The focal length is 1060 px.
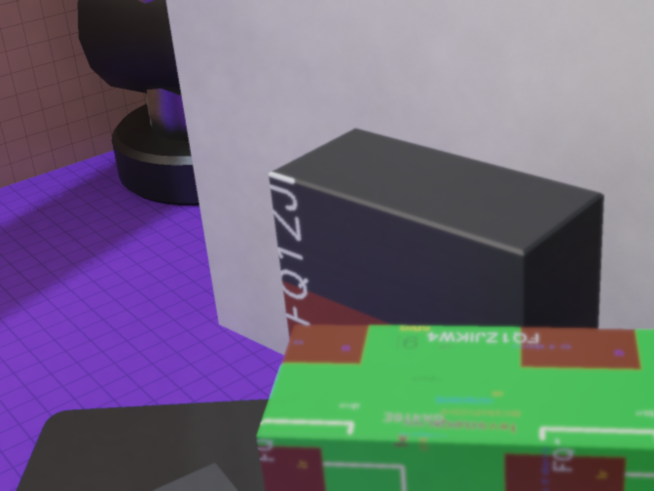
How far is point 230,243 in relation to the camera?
524mm

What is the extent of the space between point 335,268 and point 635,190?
11.6 centimetres

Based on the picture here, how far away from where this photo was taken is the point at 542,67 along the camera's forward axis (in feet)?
1.16

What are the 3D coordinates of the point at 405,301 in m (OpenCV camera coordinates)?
(0.021, 0.015, 0.280)

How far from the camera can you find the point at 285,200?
29.6 centimetres

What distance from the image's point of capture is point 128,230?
0.67 metres

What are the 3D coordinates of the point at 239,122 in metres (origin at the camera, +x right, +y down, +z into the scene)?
(-0.039, -0.056, 0.478)

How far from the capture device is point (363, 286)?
289 mm

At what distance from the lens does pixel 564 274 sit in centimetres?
26.3

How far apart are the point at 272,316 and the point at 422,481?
0.32 metres

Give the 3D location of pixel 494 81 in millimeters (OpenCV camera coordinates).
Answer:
(59, -57, 369)

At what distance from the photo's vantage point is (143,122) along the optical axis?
28.83 inches

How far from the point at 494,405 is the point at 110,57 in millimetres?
528

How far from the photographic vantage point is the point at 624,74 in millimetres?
332

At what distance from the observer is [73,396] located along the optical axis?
51.7cm

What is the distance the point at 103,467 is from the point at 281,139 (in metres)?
0.16
